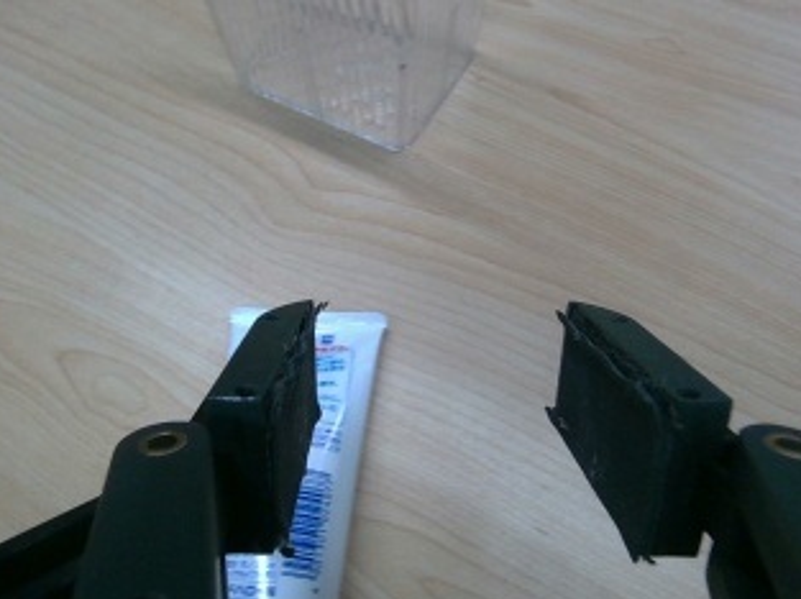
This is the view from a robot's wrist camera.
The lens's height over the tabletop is 20.4 cm.
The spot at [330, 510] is 2.2 cm above the tabletop.
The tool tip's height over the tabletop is 9.9 cm.
